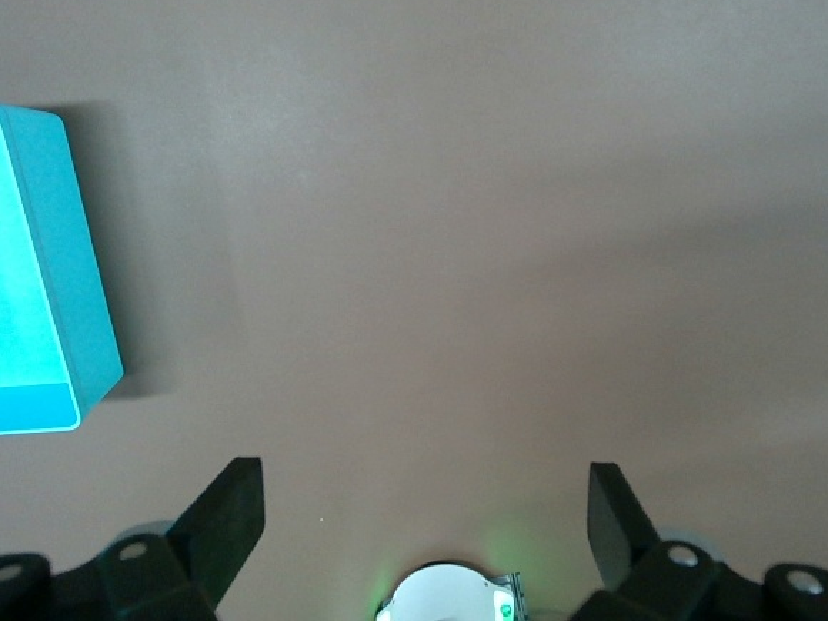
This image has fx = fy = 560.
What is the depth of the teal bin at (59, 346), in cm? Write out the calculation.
Real size ≈ 31.6 cm
Edge pixels: (61, 123), (61, 430)
Size in pixels = 430 - 123 = 307 px
Distance from the camera = focal length · real size / size in pixels = 560 · 31.6 / 307 = 57.6 cm
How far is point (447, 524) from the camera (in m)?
0.720
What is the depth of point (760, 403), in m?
0.693
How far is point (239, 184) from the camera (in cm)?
59.8
